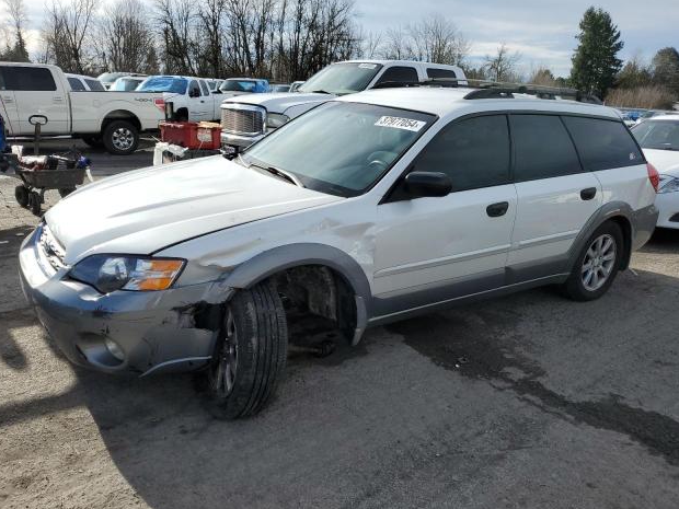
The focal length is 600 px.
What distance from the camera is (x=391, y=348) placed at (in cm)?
403

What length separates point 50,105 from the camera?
42.8 feet

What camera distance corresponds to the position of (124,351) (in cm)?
281

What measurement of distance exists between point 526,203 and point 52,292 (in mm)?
3017

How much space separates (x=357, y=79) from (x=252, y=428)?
720 cm

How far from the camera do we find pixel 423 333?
430 centimetres

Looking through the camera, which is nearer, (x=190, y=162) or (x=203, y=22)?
(x=190, y=162)

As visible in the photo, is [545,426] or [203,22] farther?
[203,22]

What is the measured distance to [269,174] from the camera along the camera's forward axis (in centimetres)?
388

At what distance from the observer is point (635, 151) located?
17.1 ft

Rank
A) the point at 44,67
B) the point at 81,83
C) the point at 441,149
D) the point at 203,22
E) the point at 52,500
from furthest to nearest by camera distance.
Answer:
the point at 203,22, the point at 81,83, the point at 44,67, the point at 441,149, the point at 52,500

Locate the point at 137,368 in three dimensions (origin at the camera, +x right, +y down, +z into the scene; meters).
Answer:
(-0.97, 0.55, 2.86)

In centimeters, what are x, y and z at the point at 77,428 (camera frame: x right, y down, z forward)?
(-129, 86, 293)

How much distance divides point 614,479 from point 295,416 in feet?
5.18

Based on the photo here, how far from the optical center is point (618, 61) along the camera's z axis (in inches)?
2777

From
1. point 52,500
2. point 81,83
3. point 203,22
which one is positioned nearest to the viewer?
point 52,500

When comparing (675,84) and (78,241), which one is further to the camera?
(675,84)

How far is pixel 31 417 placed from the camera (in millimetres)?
2988

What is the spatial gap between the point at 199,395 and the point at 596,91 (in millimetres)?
73019

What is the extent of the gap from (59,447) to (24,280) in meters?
0.96

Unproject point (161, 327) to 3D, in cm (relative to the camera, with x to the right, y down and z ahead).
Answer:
(-84, 34, 280)

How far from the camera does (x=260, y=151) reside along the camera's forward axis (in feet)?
14.4

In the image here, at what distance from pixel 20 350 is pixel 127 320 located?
137cm
